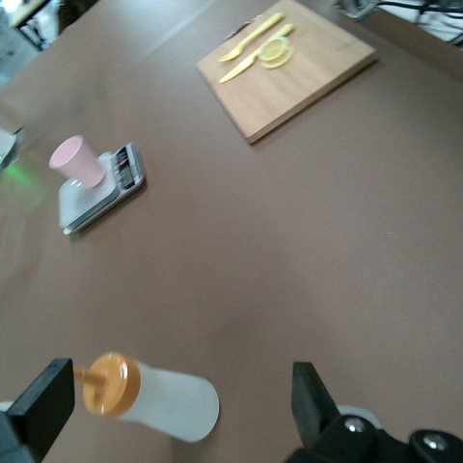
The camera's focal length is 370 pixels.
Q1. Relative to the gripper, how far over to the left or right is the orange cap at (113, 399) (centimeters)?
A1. About 7.1 centimeters to the left, I think.

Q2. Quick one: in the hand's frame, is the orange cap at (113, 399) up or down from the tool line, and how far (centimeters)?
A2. Go 9.9 centimeters down.

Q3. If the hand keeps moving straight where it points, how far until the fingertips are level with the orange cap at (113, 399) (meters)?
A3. Roughly 0.142 meters.

